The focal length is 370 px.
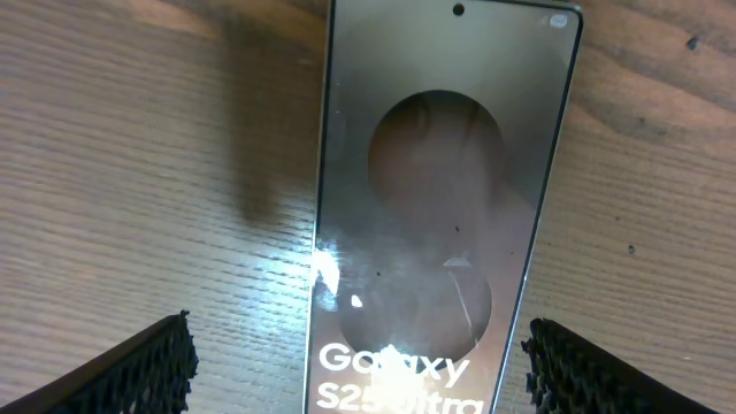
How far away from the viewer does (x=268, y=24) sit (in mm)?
119

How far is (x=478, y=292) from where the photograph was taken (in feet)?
0.443

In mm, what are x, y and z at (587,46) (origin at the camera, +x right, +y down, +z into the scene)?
(71, -54, 123)

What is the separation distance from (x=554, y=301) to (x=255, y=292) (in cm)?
11.8

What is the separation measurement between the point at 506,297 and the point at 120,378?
11.7 centimetres

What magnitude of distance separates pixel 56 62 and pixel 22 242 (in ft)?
0.220

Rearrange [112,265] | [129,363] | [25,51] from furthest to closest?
1. [112,265]
2. [25,51]
3. [129,363]

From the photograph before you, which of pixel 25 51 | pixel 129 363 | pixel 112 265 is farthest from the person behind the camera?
pixel 112 265

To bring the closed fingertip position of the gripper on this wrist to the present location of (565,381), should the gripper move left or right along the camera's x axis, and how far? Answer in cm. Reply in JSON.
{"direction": "right", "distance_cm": 4.6}

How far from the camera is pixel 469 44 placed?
0.112 meters

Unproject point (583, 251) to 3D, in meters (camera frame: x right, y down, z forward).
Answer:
(0.081, 0.017, 0.143)

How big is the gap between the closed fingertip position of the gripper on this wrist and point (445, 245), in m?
0.049

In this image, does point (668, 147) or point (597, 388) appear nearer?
point (597, 388)

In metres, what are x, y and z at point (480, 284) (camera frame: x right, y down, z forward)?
(0.039, 0.028, 0.134)

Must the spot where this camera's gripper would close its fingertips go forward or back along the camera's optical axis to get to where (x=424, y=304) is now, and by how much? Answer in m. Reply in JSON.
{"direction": "forward", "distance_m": 0.041}

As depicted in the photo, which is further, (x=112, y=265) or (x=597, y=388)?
(x=112, y=265)

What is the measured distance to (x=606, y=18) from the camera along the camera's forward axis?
12.1cm

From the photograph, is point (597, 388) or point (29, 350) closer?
point (597, 388)

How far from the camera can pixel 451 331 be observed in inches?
5.49

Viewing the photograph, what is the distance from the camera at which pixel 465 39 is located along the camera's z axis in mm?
111

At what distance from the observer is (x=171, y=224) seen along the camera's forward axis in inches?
5.35

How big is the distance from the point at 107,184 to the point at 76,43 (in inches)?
1.82

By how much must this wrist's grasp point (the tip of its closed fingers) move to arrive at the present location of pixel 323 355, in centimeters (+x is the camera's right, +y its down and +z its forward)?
(-1.7, 2.3, 4.7)

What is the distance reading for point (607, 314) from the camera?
0.494 ft

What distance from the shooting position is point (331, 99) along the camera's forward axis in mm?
117

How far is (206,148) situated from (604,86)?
0.138m

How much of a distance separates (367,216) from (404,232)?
0.014m
